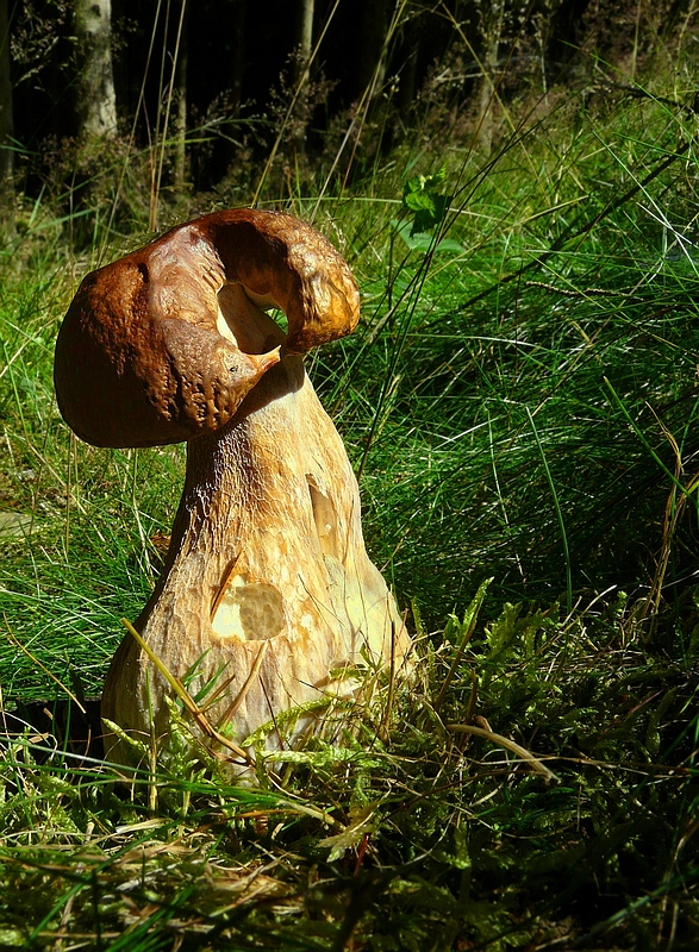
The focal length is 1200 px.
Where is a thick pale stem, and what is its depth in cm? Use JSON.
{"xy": [261, 570], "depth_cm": 37.9}
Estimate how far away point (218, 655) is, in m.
0.37
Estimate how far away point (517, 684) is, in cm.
38.6
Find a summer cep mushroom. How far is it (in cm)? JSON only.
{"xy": [245, 471], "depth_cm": 38.3}
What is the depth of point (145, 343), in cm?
34.4
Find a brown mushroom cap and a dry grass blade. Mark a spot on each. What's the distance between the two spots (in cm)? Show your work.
Brown mushroom cap: at (178, 333), depth: about 34.5 cm
Dry grass blade: at (507, 746), depth: about 32.9 cm
Gap across the image: about 14.8 cm
Depth gap = 34.5 - 32.9 = 1.6 cm
Distance = sqrt(gap across the image^2 + depth gap^2) = sqrt(14.8^2 + 1.6^2) = 14.9 cm
